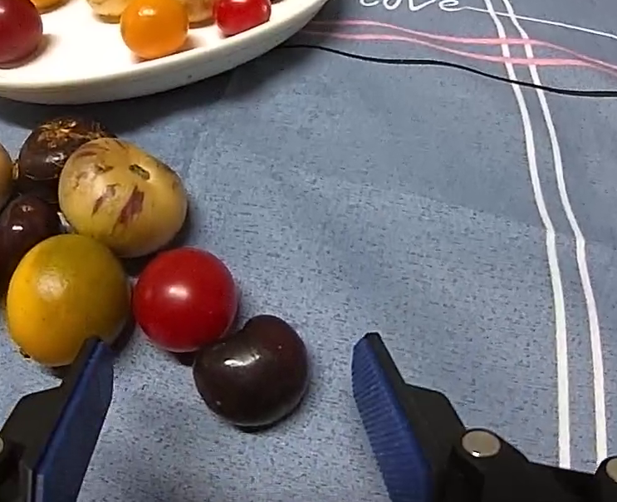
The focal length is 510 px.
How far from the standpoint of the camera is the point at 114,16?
0.905 ft

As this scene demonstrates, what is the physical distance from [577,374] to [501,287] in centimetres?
4.1

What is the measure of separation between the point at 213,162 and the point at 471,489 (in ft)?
0.53

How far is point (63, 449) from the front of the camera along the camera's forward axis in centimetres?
7.6

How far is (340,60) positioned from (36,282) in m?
0.18

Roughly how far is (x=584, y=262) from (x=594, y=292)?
0.045 feet

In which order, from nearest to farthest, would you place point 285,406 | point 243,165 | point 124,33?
point 285,406
point 243,165
point 124,33

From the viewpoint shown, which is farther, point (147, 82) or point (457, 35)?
point (457, 35)

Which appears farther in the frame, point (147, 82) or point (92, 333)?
point (147, 82)

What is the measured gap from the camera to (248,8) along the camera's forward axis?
237 mm

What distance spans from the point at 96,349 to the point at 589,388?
146 millimetres

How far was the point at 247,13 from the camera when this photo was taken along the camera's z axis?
9.37 inches

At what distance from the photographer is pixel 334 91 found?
9.12 inches

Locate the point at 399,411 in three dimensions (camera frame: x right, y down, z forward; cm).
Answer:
(1.8, 3.0, 9.3)

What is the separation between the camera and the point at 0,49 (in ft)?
0.76

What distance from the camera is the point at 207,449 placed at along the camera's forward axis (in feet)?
0.45

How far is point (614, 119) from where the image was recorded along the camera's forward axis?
0.22 meters

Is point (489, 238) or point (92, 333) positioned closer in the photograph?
point (92, 333)

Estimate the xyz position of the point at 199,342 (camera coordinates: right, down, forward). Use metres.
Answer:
(-0.031, 0.026, 0.142)

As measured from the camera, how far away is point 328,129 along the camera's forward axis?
0.706 feet

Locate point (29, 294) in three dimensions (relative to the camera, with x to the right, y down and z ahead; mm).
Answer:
(-80, 14, 132)

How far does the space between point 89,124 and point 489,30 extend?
0.22 m

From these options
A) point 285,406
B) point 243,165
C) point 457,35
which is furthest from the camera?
point 457,35
